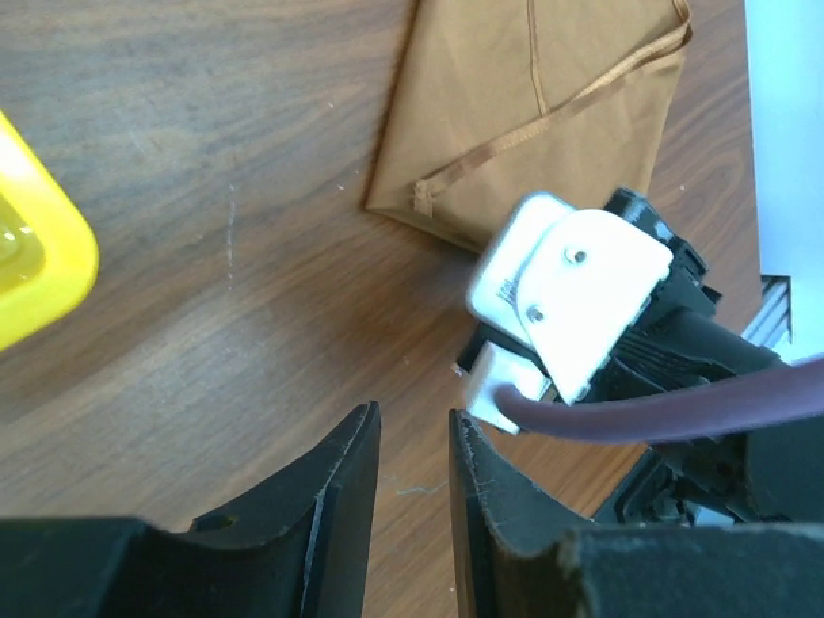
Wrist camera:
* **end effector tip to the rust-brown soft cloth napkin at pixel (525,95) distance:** 0.249m.
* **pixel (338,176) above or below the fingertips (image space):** Above.
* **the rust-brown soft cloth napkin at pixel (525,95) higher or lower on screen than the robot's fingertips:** Higher.
